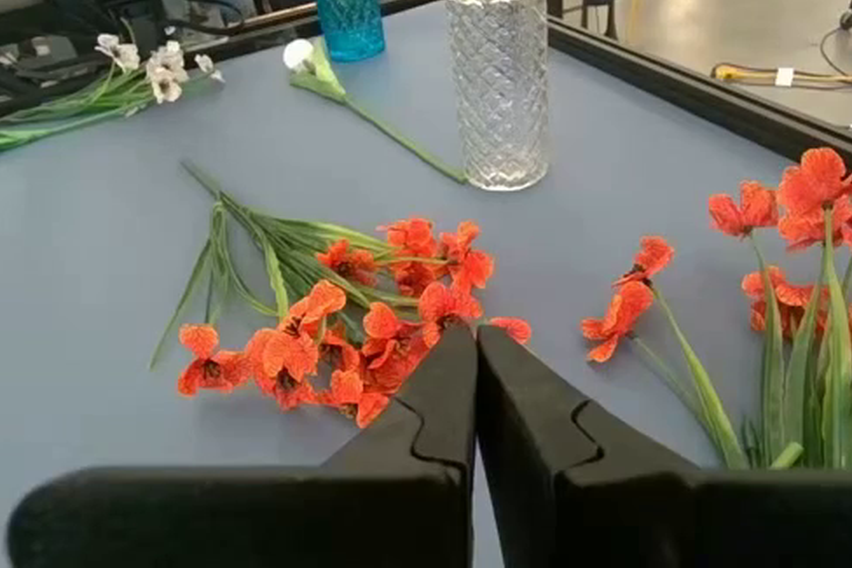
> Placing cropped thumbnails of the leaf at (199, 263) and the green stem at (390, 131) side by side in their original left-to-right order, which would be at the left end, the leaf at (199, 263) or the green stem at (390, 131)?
the leaf
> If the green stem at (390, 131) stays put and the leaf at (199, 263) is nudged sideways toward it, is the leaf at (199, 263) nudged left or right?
right
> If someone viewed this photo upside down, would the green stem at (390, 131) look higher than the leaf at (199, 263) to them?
no
